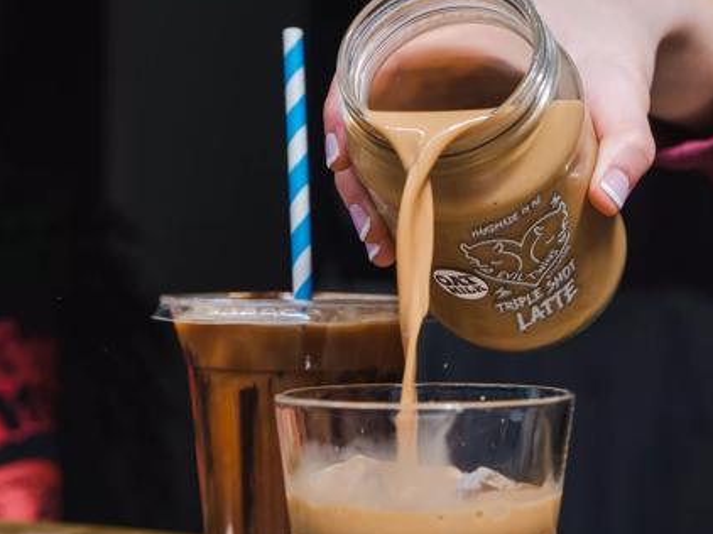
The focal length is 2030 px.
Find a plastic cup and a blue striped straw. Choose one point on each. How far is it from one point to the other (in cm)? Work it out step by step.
Plastic cup: pixel (247, 423), depth: about 69.8 cm
Blue striped straw: pixel (298, 164), depth: about 72.0 cm
Gap in the image plane: about 9.2 cm
Depth gap = 72.0 - 69.8 = 2.2 cm
Total distance = sqrt(gap in the image plane^2 + depth gap^2) = sqrt(9.2^2 + 2.2^2) = 9.5 cm
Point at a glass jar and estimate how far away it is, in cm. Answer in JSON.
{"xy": [492, 166], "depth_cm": 59.9}
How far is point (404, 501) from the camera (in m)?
0.548
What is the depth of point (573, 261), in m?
0.645
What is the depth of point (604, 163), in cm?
63.1
